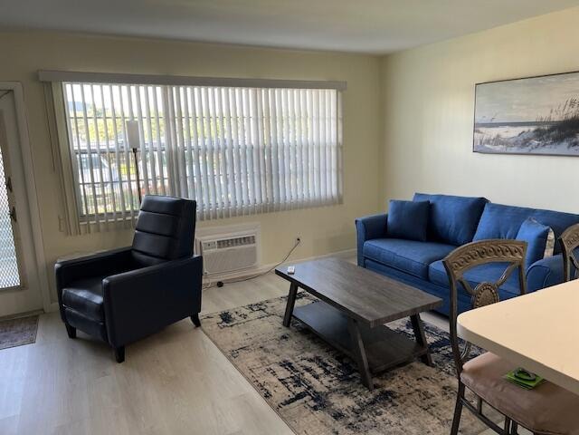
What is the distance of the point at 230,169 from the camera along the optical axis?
4340 millimetres

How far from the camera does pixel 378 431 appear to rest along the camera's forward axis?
6.98 ft

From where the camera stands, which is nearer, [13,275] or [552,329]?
[552,329]

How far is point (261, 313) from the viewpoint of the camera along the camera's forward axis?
3.62 metres

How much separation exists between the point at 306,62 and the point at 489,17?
6.18 feet

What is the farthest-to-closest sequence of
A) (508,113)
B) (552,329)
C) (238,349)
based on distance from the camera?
(508,113) > (238,349) > (552,329)

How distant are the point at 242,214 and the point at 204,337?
1600mm

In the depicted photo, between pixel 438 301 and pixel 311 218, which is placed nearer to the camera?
pixel 438 301

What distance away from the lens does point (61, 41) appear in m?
3.56

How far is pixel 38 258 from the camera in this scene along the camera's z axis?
12.2 ft

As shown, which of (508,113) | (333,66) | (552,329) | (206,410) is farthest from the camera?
(333,66)

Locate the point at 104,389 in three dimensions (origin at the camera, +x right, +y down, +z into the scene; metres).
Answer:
(-1.13, 1.05, 2.57)

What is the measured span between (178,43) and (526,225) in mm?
3374

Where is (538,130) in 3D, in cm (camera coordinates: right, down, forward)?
(206, -72, 348)

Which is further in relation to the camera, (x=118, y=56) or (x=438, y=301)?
(x=118, y=56)

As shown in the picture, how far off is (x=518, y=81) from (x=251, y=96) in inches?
97.4

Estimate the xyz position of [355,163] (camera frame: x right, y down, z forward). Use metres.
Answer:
(0.80, -0.66, 5.15)

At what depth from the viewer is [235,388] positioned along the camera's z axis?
2.54m

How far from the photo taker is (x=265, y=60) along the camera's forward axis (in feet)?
14.4

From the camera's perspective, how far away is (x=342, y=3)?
2.88 m

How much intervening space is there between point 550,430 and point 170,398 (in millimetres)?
1924

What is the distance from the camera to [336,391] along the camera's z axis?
2484 mm

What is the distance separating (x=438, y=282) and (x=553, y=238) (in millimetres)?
853
